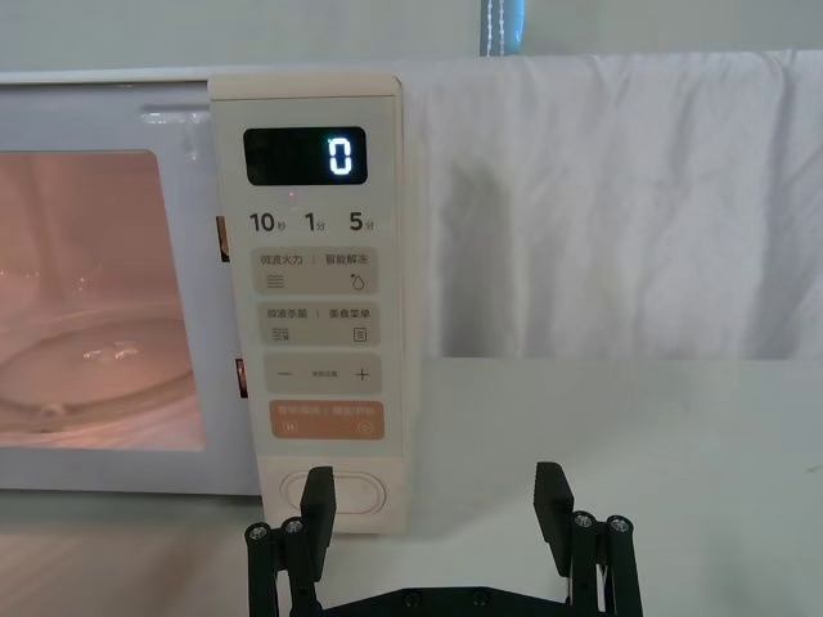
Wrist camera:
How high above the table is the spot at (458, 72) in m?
0.278 m
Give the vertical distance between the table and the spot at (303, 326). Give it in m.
0.139 m
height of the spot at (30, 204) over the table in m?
0.153 m
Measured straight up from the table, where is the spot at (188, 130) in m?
0.228 m
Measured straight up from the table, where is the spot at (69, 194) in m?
0.161 m
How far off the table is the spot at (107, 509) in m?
0.000 m
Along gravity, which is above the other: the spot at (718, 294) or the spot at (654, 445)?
the spot at (718, 294)
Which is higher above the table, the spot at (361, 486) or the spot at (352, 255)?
the spot at (352, 255)
